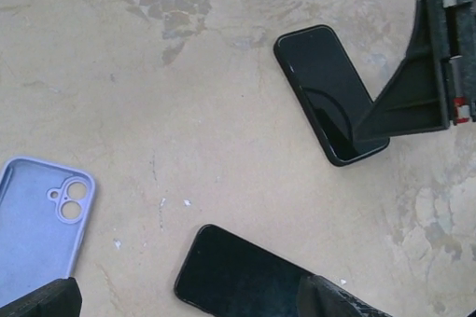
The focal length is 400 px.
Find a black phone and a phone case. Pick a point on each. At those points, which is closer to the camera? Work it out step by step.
Black phone: pixel (325, 80), depth ≈ 41.3 cm
Phone case: pixel (33, 225), depth ≈ 32.2 cm
Comparison: 32.2 < 41.3
Closer: phone case
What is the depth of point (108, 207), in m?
0.342
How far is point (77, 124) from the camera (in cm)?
35.2
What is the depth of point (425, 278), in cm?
39.9
